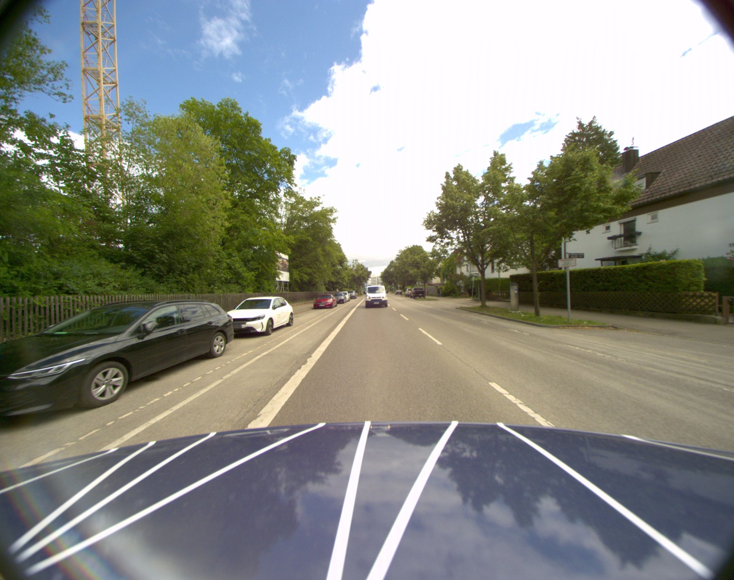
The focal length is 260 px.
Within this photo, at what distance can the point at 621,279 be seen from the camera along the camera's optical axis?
11853mm

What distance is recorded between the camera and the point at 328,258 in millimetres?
32749

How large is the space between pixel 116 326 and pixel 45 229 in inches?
190

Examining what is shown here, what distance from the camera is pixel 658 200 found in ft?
49.2

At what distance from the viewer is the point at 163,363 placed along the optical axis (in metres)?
4.75

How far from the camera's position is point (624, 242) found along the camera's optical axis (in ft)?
56.7

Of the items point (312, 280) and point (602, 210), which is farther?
point (312, 280)

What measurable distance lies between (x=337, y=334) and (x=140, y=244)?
30.1 ft

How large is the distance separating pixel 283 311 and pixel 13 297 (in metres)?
7.15

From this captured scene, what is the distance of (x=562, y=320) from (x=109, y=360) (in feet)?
49.1

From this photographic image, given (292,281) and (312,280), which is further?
(312,280)

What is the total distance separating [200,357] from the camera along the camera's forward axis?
5.82 metres

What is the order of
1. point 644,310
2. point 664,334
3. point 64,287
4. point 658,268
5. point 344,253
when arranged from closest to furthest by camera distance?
1. point 64,287
2. point 664,334
3. point 658,268
4. point 644,310
5. point 344,253

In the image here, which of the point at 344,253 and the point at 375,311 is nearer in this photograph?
the point at 375,311

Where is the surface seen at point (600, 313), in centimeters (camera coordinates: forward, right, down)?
(1291, 1164, 101)

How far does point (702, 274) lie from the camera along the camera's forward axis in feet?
39.0

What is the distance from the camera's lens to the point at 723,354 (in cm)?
607

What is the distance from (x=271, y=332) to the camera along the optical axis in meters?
9.91

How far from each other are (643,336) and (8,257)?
63.4 ft

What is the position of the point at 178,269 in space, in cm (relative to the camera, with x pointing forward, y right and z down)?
(1186, -872, -106)

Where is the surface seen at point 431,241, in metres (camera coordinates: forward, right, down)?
(17.88, 4.38, -3.57)

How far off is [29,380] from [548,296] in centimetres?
2095

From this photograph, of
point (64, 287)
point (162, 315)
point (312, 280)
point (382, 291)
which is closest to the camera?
point (162, 315)
